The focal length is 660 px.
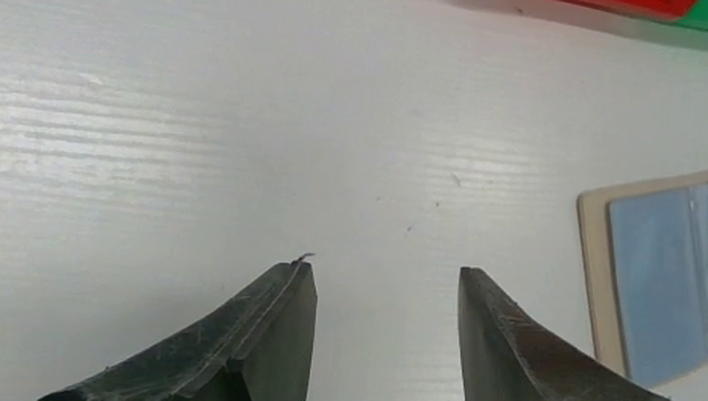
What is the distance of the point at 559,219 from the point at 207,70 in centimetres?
17.1

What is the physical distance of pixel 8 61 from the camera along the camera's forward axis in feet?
0.713

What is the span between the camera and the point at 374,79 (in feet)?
0.882

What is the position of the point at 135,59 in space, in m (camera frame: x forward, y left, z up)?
(0.233, 0.074, 0.048)

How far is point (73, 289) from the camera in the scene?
0.726 ft

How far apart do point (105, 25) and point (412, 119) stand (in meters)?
0.120

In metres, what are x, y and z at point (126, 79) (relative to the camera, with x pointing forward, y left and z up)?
(0.231, 0.077, 0.041)

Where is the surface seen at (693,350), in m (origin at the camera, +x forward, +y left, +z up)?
(0.333, -0.180, -0.079)

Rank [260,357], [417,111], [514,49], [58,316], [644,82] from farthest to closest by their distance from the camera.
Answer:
[644,82] > [514,49] > [417,111] > [58,316] > [260,357]

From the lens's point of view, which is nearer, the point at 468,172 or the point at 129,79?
the point at 129,79

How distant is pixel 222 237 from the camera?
9.50 inches

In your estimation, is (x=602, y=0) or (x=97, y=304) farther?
(x=602, y=0)

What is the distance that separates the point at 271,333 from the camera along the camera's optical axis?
0.349 ft

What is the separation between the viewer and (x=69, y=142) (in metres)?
0.223

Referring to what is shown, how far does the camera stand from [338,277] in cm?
25.9

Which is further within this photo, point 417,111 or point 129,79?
point 417,111

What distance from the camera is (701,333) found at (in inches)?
13.20

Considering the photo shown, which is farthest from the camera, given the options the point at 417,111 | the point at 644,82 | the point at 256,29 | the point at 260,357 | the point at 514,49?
the point at 644,82

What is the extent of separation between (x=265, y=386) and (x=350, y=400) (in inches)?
6.46

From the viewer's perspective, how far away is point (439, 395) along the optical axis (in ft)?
0.900

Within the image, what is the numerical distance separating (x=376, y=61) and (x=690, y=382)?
238mm

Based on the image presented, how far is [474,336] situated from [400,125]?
17.1 cm

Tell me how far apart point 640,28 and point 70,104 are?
0.271 meters
